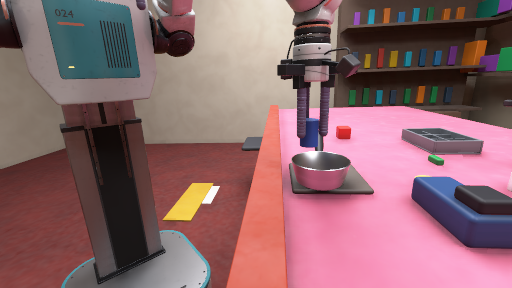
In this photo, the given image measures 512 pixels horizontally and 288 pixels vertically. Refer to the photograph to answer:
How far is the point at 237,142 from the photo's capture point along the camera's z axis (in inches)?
154.73

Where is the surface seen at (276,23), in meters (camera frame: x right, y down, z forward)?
(0.297, -1.747, 3.398)

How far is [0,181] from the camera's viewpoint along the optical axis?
2652 millimetres

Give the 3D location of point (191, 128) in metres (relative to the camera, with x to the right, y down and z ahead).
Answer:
(-1.083, -0.260, 3.934)

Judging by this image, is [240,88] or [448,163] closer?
[448,163]

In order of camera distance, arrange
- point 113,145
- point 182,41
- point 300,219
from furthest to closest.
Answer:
point 113,145 > point 182,41 > point 300,219

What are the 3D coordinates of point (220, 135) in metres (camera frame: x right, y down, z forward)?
(-0.594, -0.142, 3.923)

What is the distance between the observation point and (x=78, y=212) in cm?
194.0

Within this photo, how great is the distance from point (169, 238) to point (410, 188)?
1.084m

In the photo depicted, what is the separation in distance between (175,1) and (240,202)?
162.1 cm

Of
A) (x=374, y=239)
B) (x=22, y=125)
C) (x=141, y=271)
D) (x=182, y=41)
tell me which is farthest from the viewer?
(x=22, y=125)

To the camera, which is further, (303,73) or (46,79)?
(46,79)

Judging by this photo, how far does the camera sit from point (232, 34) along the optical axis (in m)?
3.488

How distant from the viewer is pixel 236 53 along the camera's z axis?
3555 mm

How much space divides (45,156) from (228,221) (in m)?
3.511

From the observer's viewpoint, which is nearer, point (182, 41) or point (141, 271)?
point (182, 41)

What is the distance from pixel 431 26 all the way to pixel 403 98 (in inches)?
34.80

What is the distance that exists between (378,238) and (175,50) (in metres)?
0.778

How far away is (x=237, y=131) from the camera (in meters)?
3.879

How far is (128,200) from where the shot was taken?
0.935 m

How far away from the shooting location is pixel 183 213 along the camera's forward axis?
1840mm

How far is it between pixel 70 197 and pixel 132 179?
182.9cm

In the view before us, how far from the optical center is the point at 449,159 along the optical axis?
2.082ft
